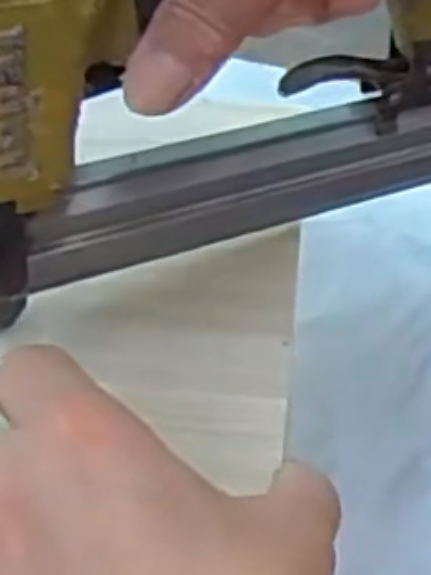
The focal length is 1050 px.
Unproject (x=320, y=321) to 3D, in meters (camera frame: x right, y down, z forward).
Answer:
(0.043, 0.014, 0.429)

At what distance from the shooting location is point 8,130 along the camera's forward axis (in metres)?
0.262

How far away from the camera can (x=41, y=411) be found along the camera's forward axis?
0.271 meters

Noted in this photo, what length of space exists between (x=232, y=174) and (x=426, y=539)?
0.144 metres

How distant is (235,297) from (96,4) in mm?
134

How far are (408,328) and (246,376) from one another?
0.380 feet

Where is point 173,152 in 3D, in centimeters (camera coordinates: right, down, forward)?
(-1.3, -4.3, 32.9)

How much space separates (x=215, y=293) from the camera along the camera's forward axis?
35.7cm

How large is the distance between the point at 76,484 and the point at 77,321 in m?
0.106

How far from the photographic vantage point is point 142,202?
32.8cm

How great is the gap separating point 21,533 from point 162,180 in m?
0.125

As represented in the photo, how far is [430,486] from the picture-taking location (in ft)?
1.250

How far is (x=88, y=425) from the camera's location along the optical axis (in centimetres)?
25.7

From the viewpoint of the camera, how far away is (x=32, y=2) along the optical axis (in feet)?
0.787

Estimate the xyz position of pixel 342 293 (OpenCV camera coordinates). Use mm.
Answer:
(53, 3, 441)

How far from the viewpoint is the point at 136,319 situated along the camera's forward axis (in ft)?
1.151

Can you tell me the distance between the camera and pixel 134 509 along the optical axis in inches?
9.60

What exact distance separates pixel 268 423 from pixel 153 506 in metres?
0.085
